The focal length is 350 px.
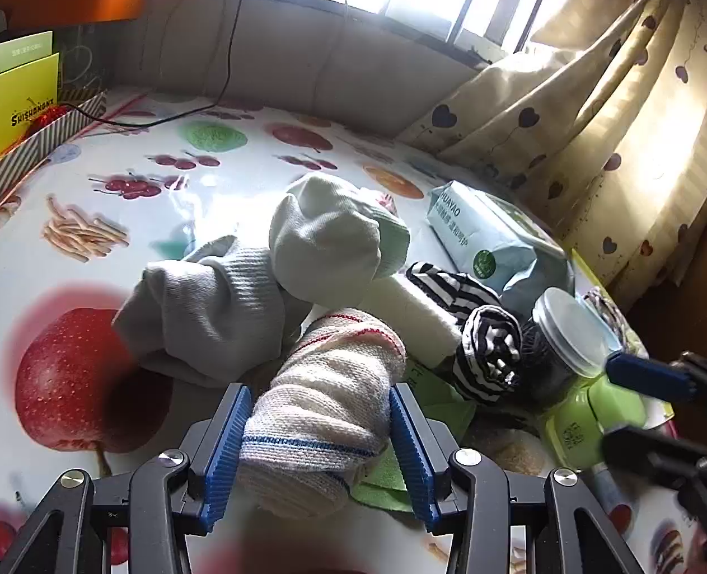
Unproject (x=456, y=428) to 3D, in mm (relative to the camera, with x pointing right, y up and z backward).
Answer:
(58, -76, -172)

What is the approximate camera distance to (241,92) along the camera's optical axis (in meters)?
0.519

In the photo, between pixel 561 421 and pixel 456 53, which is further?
pixel 456 53

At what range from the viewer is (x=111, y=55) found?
38.7cm

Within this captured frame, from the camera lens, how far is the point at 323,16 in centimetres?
46.4

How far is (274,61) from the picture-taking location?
50.1 cm

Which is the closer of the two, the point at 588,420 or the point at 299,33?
the point at 588,420

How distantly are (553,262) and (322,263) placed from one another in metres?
0.219

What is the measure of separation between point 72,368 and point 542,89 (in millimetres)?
711

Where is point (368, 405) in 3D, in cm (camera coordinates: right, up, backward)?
(0.5, -3.8, -10.7)

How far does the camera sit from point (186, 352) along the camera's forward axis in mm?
124

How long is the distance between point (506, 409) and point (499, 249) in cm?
12.3

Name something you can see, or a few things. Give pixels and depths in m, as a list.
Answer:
- black-and-white striped sock (485,343): 0.175 m
- fruit-print tablecloth (37,265): 0.141 m
- grey sock (205,310): 0.125 m

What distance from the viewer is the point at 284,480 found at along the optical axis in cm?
8.9

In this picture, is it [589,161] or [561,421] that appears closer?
[561,421]

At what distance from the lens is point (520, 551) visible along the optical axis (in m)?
0.128

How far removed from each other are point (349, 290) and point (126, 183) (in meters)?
0.214

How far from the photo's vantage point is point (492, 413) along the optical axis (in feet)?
0.637
